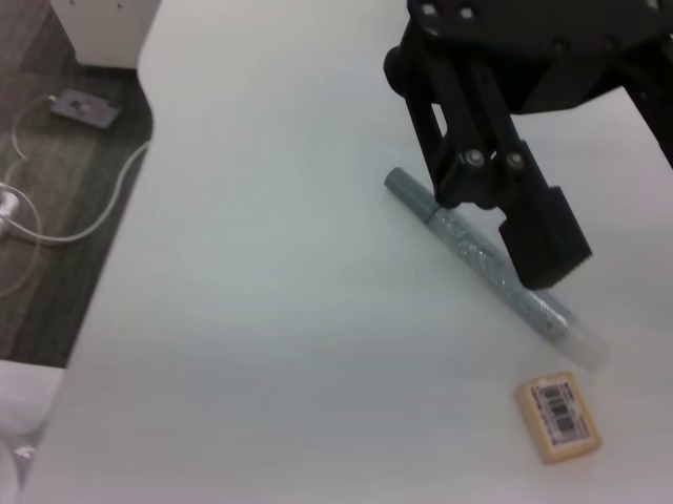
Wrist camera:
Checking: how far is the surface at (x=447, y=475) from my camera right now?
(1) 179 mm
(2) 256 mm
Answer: 2
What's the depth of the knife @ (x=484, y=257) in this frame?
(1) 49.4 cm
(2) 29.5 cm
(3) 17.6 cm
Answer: 2
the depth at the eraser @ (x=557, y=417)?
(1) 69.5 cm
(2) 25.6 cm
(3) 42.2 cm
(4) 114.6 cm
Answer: 2
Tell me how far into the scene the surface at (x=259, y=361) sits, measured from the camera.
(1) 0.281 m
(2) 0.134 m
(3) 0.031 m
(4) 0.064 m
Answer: 1
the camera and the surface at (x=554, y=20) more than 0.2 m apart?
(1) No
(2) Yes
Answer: 1
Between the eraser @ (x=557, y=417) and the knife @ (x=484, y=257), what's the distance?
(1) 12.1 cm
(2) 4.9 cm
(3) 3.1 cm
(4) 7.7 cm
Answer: 4
